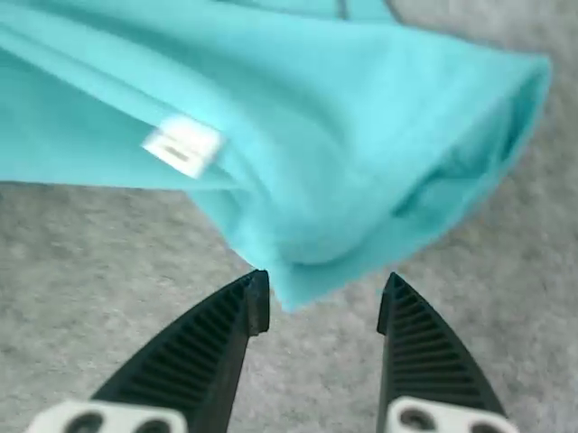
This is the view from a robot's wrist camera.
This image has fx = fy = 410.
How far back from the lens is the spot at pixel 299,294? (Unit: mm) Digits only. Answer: 161
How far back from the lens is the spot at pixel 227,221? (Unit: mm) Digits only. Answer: 158
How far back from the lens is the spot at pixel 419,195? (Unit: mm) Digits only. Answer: 155
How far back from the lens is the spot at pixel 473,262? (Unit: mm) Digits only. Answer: 180
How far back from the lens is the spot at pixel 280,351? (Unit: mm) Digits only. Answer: 195
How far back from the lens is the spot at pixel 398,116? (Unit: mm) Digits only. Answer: 144
